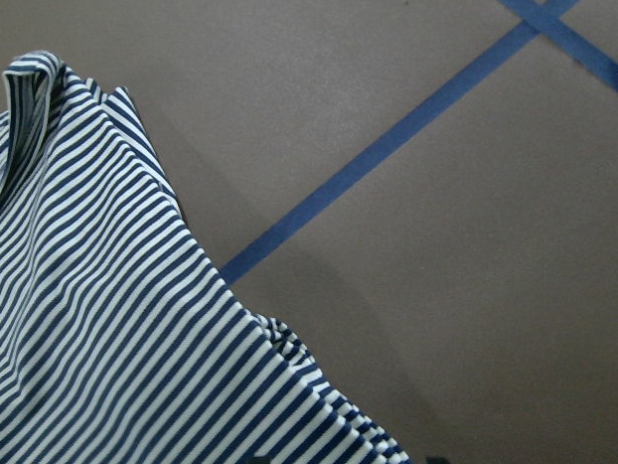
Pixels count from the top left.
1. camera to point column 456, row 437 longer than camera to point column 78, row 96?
No.
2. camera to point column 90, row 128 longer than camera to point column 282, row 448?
Yes.
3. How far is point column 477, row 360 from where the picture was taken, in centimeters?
17.7
